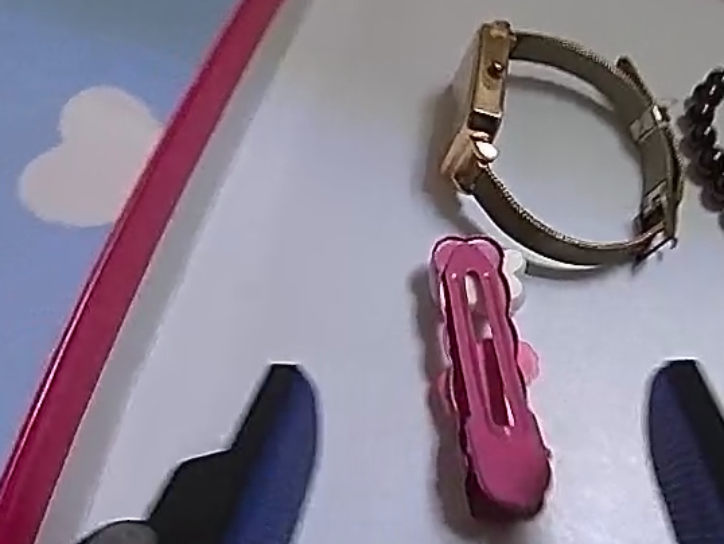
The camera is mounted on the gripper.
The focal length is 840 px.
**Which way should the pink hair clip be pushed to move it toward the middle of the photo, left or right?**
left

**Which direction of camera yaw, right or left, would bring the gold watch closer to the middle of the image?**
right

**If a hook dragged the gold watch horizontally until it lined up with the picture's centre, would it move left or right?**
left

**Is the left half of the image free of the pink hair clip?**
yes

